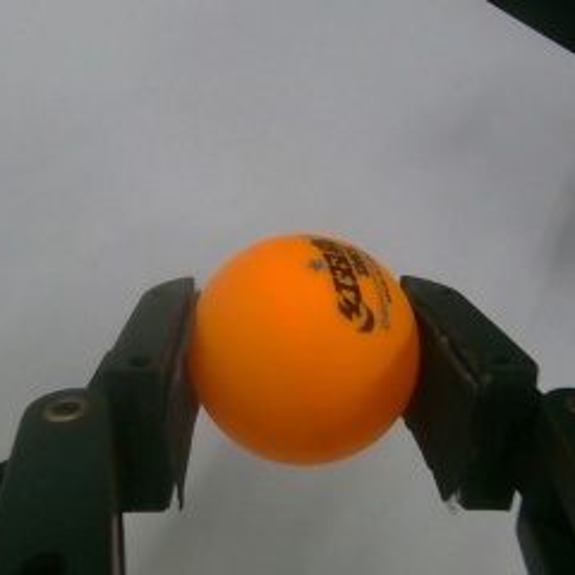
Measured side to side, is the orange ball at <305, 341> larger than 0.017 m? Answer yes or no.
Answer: Yes.
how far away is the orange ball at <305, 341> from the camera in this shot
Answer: Around 6.6 cm.
